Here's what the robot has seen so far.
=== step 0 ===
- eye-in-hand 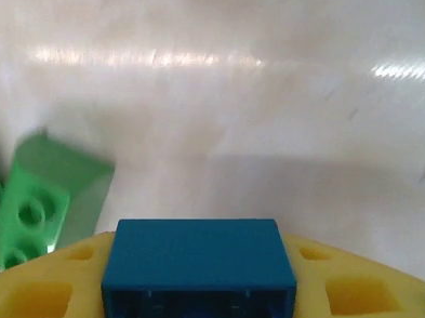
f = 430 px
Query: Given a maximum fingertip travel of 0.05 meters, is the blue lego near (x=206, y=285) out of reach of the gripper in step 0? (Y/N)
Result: N.
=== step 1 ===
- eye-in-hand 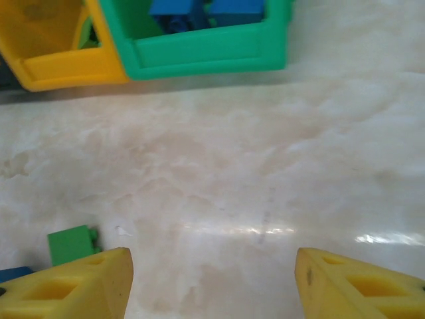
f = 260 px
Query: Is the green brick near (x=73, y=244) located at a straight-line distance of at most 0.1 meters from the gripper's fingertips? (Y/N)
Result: N.
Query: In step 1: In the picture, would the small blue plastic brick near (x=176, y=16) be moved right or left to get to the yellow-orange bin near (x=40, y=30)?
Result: Left.
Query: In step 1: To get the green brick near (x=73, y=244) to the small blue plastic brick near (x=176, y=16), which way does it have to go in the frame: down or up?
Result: Up.
